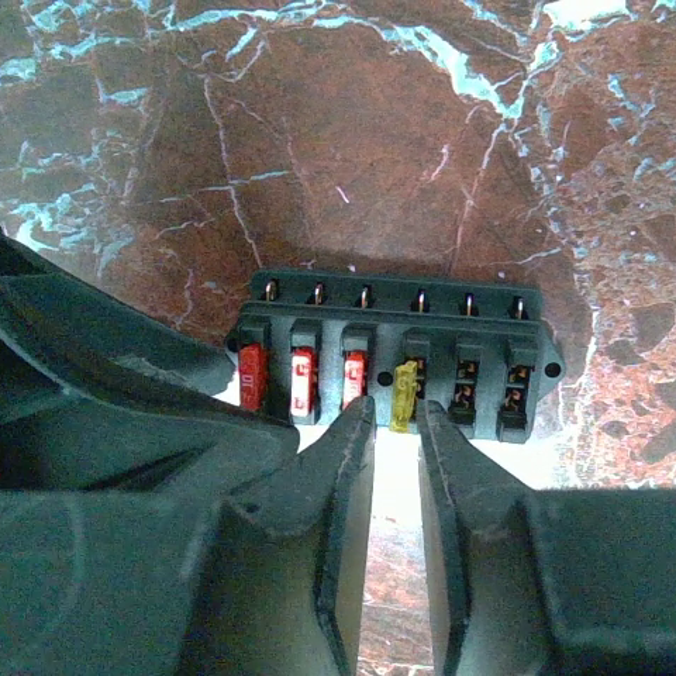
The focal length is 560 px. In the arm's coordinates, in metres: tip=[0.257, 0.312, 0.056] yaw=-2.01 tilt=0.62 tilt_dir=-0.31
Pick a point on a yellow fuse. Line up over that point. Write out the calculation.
Yellow fuse: pixel (406, 373)
Going straight down, the gripper lands at: (386, 386)
Error right in the image ≈ 0.006 m
Error up in the image ≈ 0.005 m
Image right, in the arm's axes = (cos(yaw), sin(yaw)) = (cos(-2.01), sin(-2.01)) = (-0.425, -0.905)
Image up, in the arm's axes = (-sin(yaw), cos(yaw)) = (0.905, -0.425)
Move = error right × image right + error up × image up = 0.006 × (-0.425, -0.905) + 0.005 × (0.905, -0.425) = (0.002, -0.008) m
Target = tip + move = (0.257, 0.312) + (0.002, -0.008) = (0.259, 0.304) m
Distance to move = √(0.002² + (-0.008)²) = 0.008 m
Already lined up (within 0.02 m)? 0.008 < 0.02, so yes
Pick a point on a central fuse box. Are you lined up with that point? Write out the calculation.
Central fuse box: pixel (321, 338)
Going straight down, the gripper lands at: (386, 386)
Error right in the image ≈ -0.020 m
Error up in the image ≈ 0.014 m
Image right, in the arm's axes = (cos(yaw), sin(yaw)) = (cos(-2.01), sin(-2.01)) = (-0.425, -0.905)
Image up, in the arm's axes = (-sin(yaw), cos(yaw)) = (0.905, -0.425)
Move = error right × image right + error up × image up = -0.020 × (-0.425, -0.905) + 0.014 × (0.905, -0.425) = (0.021, 0.012) m
Target = tip + move = (0.257, 0.312) + (0.021, 0.012) = (0.278, 0.324) m
Distance to move = √(0.021² + 0.012²) = 0.024 m
Lined up (within 0.02 m)? 0.024 ≥ 0.02, so no
